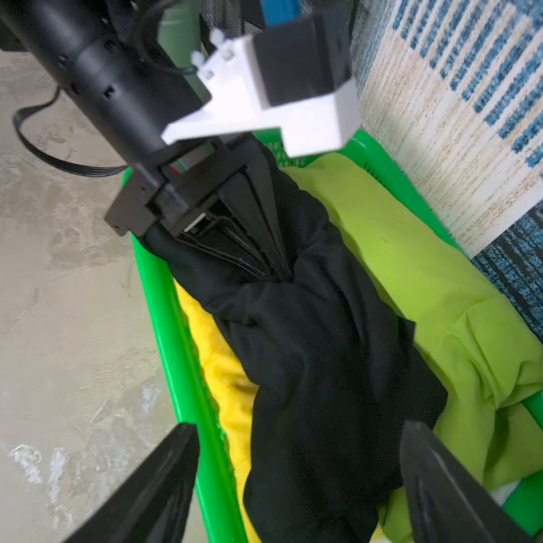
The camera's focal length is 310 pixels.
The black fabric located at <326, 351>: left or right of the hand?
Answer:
It's right for the black fabric located at <326, 351>.
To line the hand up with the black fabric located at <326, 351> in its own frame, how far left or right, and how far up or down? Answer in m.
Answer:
The sideways and vertical offset from the gripper's axis to the black fabric located at <326, 351> is 0.012 m to the right and 0.025 m down.
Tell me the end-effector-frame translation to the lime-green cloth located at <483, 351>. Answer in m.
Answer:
You'd move 0.124 m to the right, 0.054 m down and 0.104 m forward.
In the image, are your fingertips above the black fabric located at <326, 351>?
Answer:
No.
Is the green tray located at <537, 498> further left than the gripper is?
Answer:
No.
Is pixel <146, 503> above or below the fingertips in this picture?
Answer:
Pixel <146, 503> appears below the fingertips in the picture.
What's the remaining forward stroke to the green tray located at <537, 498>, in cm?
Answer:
5.4 cm ahead.
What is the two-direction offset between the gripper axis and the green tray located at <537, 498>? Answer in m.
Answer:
In the gripper's frame, pointing the fingers straight at the green tray located at <537, 498> calls for a shift of 0.153 m to the right and 0.126 m down.
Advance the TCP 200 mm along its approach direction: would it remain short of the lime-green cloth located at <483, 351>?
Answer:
No.
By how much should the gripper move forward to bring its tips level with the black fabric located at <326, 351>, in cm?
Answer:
Approx. 6.9 cm.
